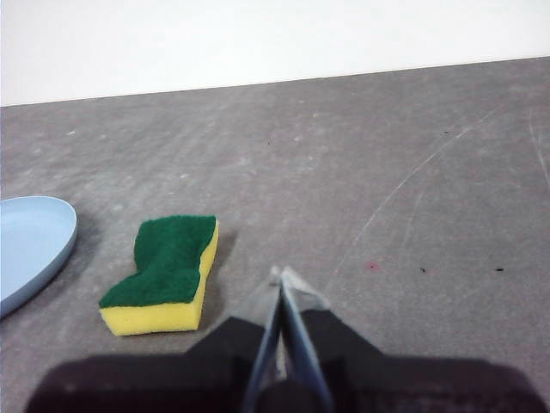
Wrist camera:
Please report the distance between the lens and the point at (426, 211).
About 13.9 inches from the camera.

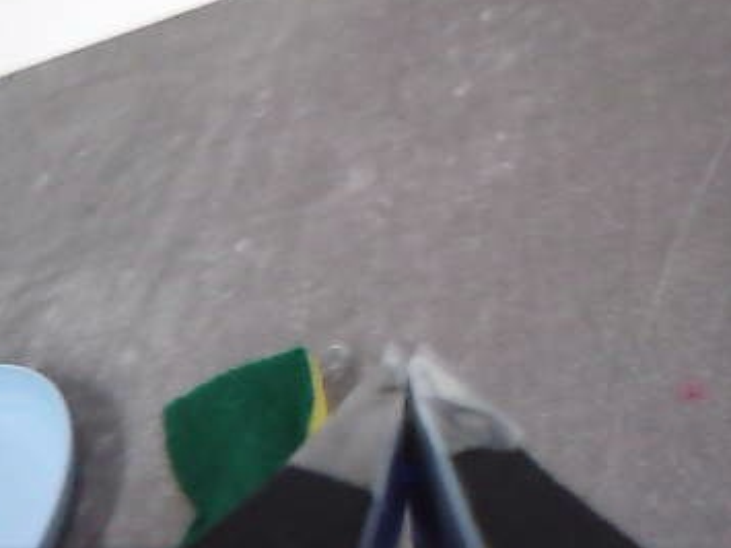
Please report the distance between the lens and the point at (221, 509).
About 15.1 inches from the camera.

